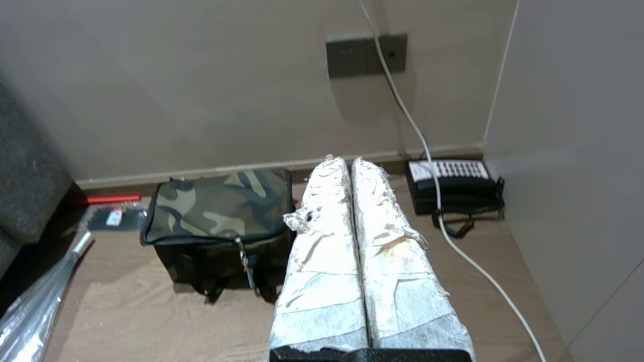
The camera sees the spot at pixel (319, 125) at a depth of 960 mm.
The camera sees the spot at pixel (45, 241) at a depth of 1001 mm.
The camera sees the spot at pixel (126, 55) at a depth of 819 mm.
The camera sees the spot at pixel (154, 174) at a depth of 1057 mm.
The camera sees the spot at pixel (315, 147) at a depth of 1007 mm.
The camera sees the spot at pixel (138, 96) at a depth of 889 mm.
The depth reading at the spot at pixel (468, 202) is 915 mm.
